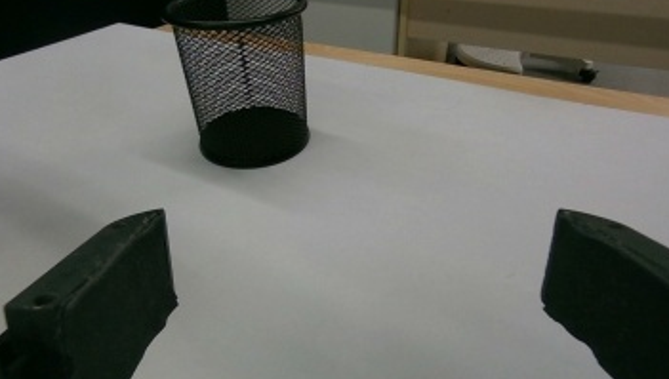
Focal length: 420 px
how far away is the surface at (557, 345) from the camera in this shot It's 17.3 centimeters away.
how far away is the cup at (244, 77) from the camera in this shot It's 24.6 centimeters away.
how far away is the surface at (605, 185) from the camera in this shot It's 26.0 centimeters away.
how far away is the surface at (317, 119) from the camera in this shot It's 34.0 centimeters away.
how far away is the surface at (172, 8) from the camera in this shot It's 25.6 centimeters away.
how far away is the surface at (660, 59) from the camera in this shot It's 116.5 centimeters away.
